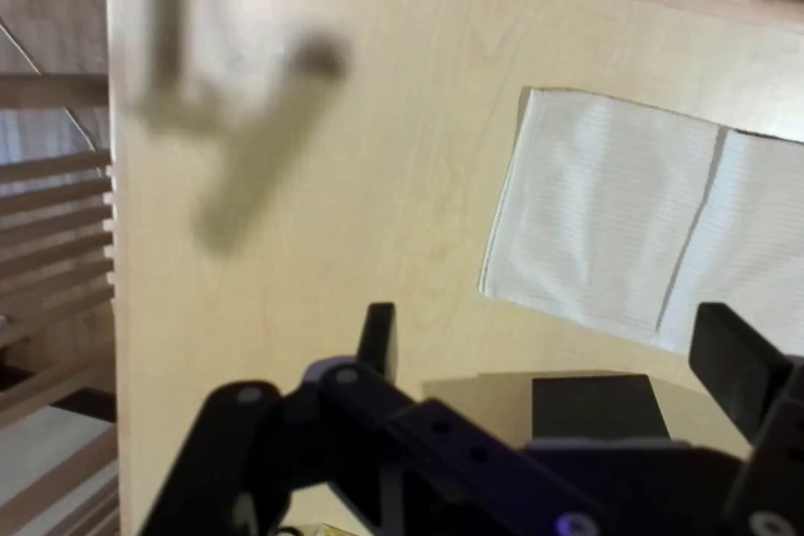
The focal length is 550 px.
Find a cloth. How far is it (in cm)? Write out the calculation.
Position in the image: (669, 212)
Endpoints: (676, 351), (720, 126)
Size in the image = √((720 - 676)² + (351 - 126)²) = 229 px
Actual size ≈ 21.6 cm
Depth = focal length × actual size / size in the image = 550 × 21.6 / 229 = 51.9 cm
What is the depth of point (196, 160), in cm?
58.5
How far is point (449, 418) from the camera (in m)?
0.094
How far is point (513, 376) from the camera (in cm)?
60.2
